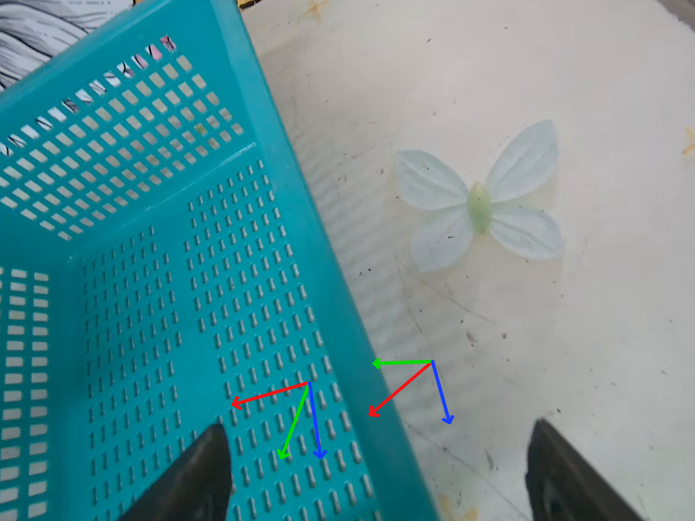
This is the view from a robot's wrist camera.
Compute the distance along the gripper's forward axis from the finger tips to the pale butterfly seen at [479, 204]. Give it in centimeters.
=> 15.3 centimeters
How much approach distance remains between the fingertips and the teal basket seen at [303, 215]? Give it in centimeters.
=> 7.0 centimeters
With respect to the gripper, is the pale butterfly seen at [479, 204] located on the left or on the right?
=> right
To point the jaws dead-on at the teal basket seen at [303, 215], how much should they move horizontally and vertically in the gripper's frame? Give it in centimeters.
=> 3.0 centimeters left; 2.3 centimeters up
